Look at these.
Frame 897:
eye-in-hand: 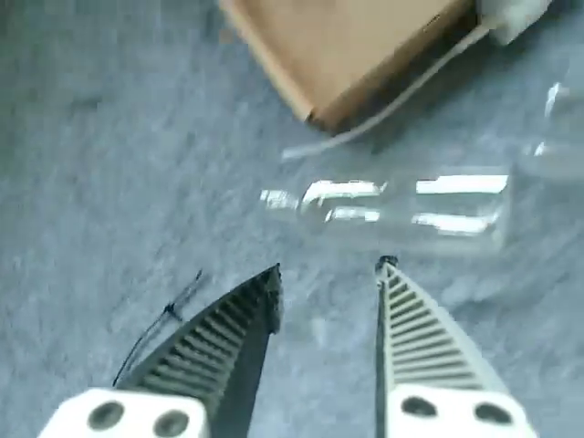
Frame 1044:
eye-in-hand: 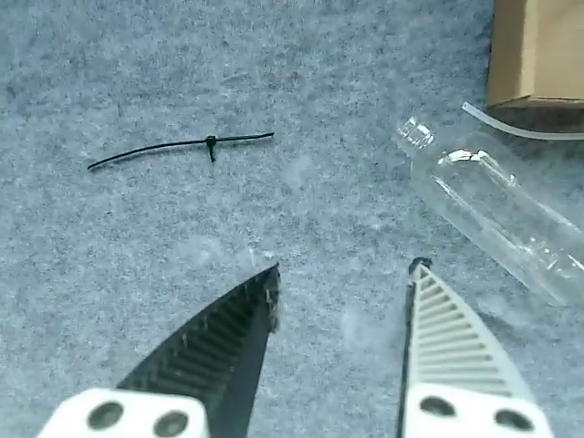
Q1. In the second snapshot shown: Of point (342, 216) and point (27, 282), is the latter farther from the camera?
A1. Yep.

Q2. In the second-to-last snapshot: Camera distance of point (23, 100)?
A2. Point (23, 100) sits about 286 millimetres away.

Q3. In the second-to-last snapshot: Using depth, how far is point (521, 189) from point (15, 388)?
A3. 375 millimetres or so.

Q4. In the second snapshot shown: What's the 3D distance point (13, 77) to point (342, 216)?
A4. My estimate is 201 millimetres.

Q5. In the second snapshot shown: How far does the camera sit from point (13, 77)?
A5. The camera is 233 millimetres from point (13, 77).

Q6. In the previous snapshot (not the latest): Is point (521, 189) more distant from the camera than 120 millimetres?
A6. Yep.

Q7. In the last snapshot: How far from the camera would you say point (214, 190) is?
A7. 230 millimetres, roughly.

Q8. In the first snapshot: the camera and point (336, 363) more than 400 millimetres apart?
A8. Nope.

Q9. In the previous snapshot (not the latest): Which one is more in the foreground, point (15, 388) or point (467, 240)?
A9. The nearer one is point (467, 240).

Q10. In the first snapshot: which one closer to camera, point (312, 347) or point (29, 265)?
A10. Going with point (312, 347).

